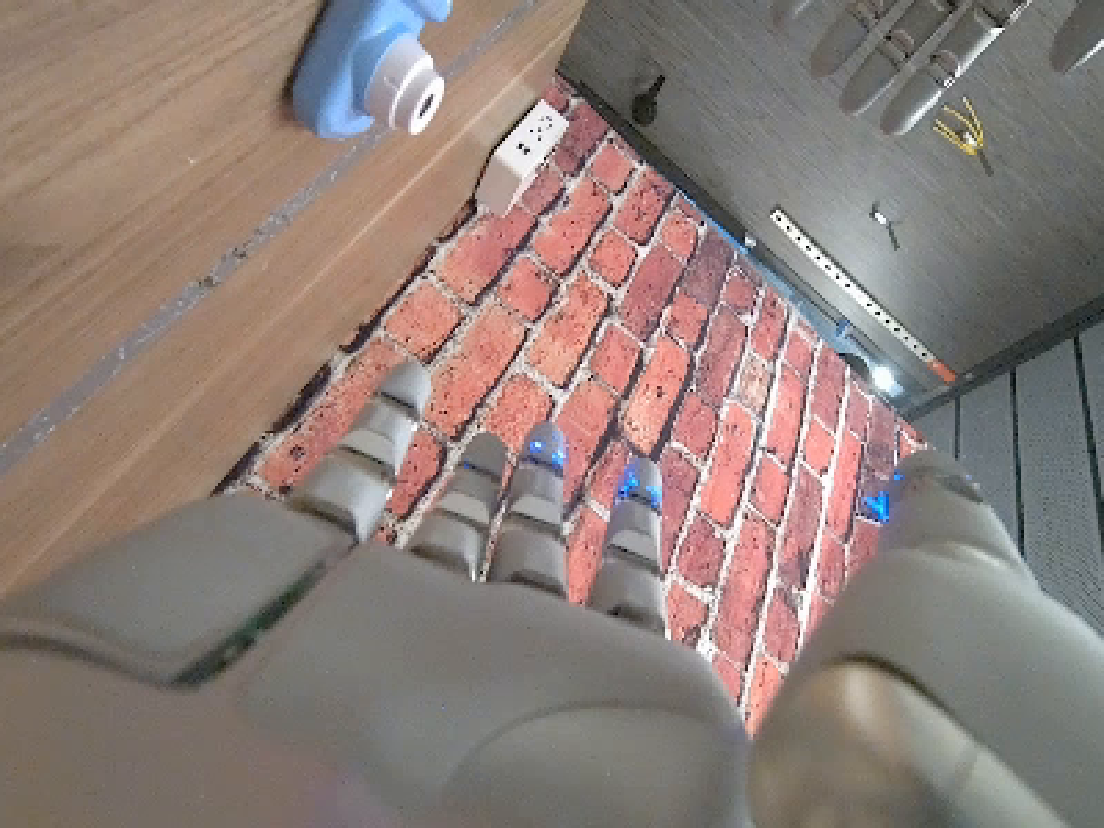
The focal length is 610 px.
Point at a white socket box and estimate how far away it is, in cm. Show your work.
Position in the image: (523, 136)
Edge pixels: (486, 207), (551, 109)
Apparent size = √((551 − 486)² + (207 − 109)²) = 118 px
Actual size ≈ 14.6 cm
Depth = focal length × actual size ÷ apparent size = 610 × 14.6 ÷ 118 = 75.5 cm
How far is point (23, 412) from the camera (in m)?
0.234
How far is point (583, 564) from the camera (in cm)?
64.8
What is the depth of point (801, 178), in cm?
190.2
